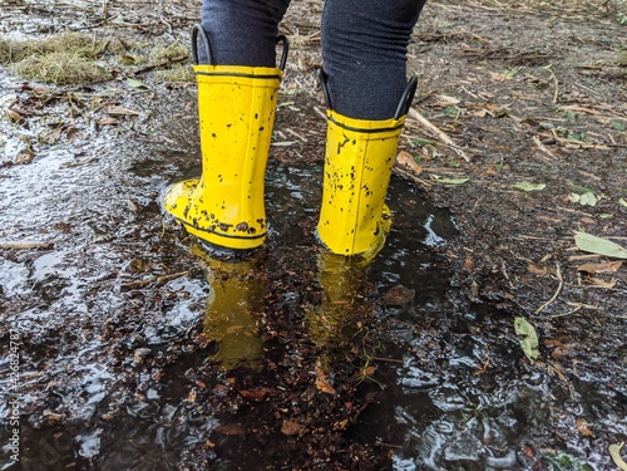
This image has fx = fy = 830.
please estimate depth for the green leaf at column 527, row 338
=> About 0.812 metres.
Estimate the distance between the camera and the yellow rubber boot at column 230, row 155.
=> Depth: 0.857 metres.
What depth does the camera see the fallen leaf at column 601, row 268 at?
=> Maybe 0.930 metres.
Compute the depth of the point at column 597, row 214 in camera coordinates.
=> Its depth is about 1.049 metres.
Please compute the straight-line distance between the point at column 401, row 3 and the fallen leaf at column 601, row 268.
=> Straight line: 0.377 metres.
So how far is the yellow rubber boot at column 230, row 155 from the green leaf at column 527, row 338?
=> Close to 0.349 metres.
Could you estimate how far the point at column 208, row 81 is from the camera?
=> Depth: 0.839 metres.
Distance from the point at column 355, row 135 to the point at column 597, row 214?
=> Roughly 0.390 metres.
